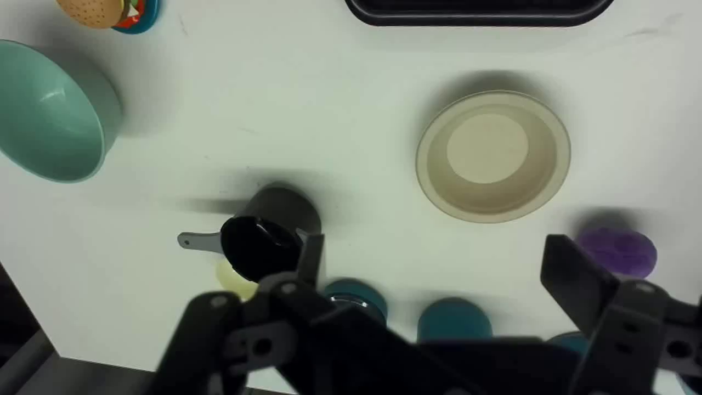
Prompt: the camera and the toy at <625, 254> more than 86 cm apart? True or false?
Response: false

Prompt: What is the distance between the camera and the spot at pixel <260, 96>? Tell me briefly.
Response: 47.5 cm.

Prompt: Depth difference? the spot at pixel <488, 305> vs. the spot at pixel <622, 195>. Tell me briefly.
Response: 12.8 cm, approximately.

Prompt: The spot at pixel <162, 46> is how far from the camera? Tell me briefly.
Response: Looks like 46.3 cm.

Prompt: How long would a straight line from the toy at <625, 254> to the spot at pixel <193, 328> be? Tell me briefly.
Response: roughly 47.1 cm

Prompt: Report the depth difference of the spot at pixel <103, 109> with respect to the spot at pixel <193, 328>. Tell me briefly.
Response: The spot at pixel <103, 109> is farther by 36.4 cm.

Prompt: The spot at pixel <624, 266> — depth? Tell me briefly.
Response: About 43.1 cm from the camera.

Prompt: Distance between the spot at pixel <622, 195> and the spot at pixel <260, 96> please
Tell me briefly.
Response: Around 43.4 cm, point to point.

